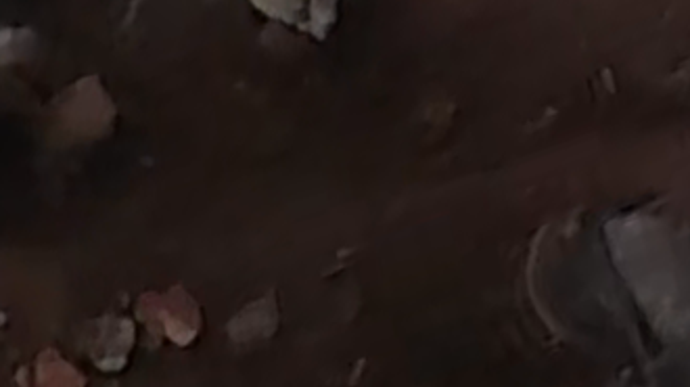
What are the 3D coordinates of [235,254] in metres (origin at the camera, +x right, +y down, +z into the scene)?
(-0.032, 0.018, 0.459)

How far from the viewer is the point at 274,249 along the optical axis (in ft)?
1.50

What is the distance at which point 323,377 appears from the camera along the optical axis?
444 millimetres

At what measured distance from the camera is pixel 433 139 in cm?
48.6

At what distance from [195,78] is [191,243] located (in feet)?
0.20

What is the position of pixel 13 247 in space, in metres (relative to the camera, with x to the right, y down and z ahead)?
(-0.098, 0.016, 0.461)

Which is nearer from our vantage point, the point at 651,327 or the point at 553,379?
the point at 651,327

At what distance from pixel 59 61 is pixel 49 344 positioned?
0.334 ft

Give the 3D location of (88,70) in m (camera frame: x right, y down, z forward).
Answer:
(-0.082, -0.039, 0.497)

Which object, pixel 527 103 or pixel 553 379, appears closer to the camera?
pixel 553 379

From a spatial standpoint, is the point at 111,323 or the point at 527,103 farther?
the point at 527,103

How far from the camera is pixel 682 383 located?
34.9 cm

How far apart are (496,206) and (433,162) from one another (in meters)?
0.03

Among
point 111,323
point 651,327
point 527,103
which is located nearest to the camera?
point 651,327

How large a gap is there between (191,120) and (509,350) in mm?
123

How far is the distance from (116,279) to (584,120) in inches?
6.06

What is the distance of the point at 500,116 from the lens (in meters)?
0.49

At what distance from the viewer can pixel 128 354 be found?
44.1cm

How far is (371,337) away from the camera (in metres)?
0.45

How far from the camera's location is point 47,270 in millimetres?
456

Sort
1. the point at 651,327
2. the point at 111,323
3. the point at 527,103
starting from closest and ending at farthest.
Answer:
1. the point at 651,327
2. the point at 111,323
3. the point at 527,103

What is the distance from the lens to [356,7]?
50.1cm

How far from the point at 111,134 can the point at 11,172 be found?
33mm
